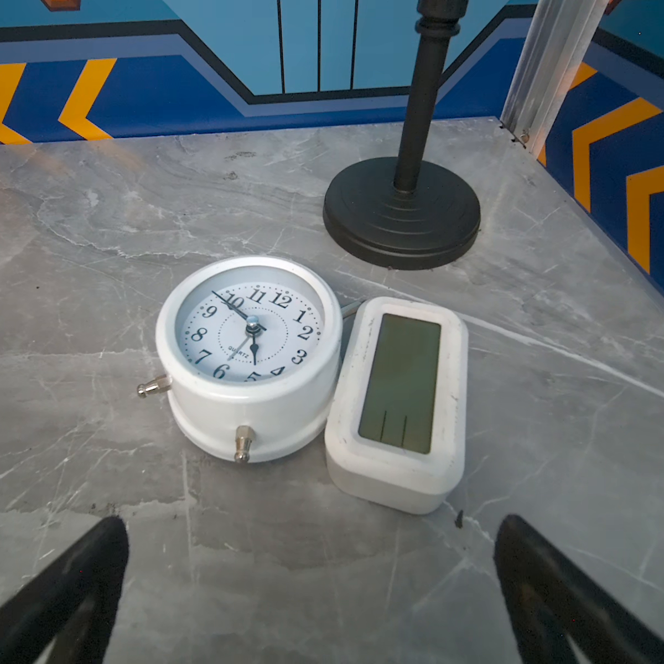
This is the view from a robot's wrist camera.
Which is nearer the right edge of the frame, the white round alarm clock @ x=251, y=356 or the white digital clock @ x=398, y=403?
the white digital clock
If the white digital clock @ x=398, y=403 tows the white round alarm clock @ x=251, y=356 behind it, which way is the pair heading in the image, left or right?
right
